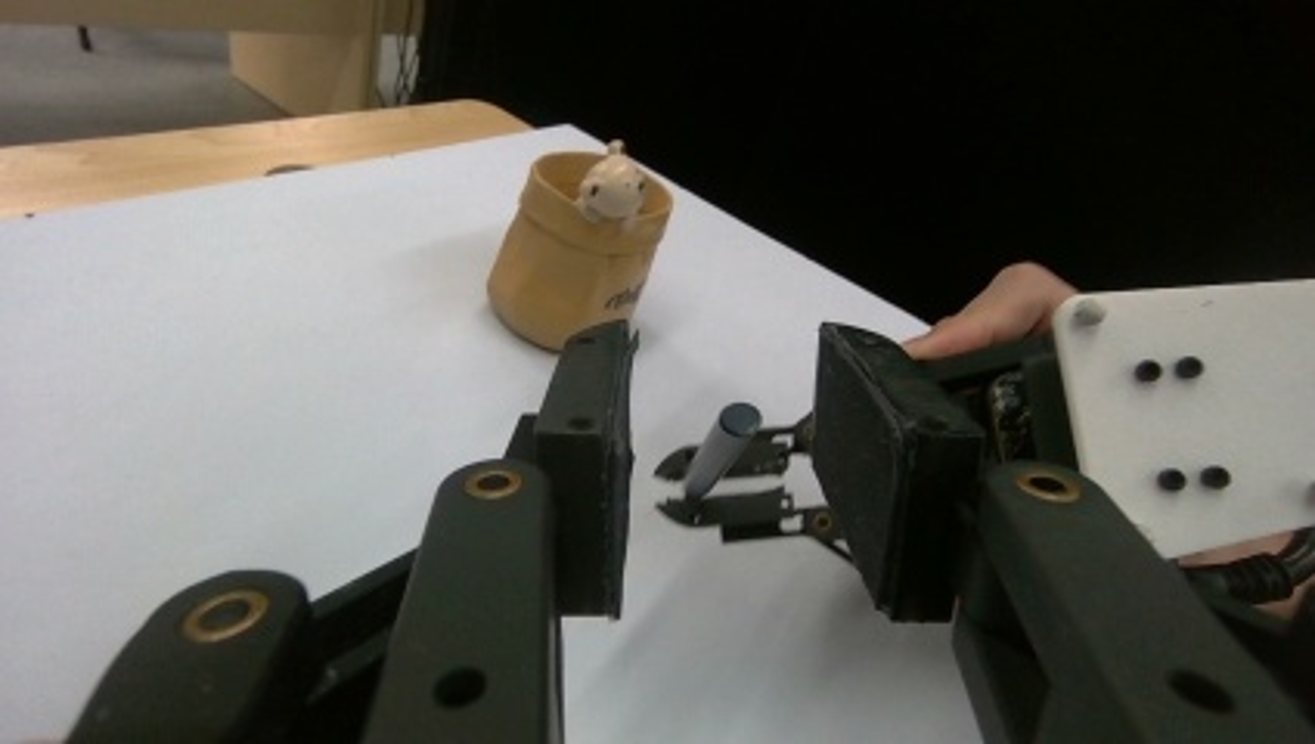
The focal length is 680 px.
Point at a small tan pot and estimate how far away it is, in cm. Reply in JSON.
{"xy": [569, 274], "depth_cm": 31.6}
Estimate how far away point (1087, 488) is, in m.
0.072
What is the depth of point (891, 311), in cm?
50.4
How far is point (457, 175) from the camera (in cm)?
45.8
